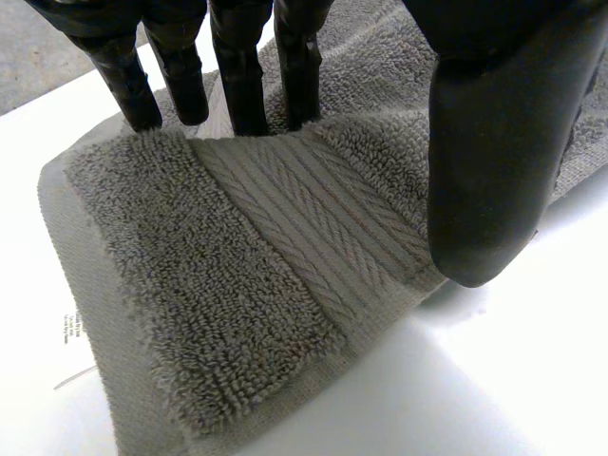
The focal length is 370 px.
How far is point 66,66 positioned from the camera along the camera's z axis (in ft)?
1.848

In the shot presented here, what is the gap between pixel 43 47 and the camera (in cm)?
53.8

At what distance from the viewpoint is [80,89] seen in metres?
0.506

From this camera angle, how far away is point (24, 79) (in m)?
0.540

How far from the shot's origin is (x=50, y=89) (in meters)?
0.563
